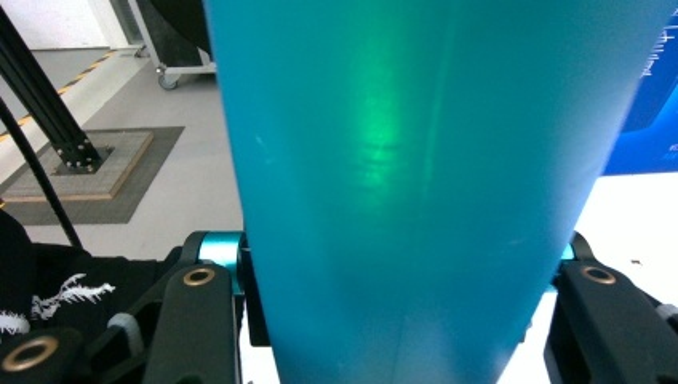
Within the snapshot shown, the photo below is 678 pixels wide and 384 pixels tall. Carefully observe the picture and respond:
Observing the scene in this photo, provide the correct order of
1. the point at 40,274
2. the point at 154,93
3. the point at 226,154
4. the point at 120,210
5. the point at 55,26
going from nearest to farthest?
the point at 40,274 → the point at 120,210 → the point at 226,154 → the point at 154,93 → the point at 55,26

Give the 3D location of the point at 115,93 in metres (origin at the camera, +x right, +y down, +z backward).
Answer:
(-1.239, -0.544, -1.920)

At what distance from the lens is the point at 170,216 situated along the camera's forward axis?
1.17 meters

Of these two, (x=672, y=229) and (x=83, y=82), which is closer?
(x=672, y=229)

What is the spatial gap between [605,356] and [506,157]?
0.04 m

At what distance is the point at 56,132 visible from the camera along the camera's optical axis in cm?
133.0

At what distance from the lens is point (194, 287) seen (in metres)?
0.07

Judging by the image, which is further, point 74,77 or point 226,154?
point 74,77

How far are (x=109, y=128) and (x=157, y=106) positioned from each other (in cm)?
25.8

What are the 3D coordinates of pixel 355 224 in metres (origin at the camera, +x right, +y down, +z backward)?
(0.002, 0.005, -0.048)

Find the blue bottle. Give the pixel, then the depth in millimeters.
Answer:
[416, 175], 43 millimeters

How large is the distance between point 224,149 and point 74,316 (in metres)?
1.24

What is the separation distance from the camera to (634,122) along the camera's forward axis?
253mm

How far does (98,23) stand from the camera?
2.43 m

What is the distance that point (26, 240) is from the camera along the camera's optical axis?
0.29 m

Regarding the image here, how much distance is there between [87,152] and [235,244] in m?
1.67

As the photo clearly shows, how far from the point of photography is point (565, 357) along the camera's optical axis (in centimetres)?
7.2

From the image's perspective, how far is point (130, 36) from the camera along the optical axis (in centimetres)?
248.0
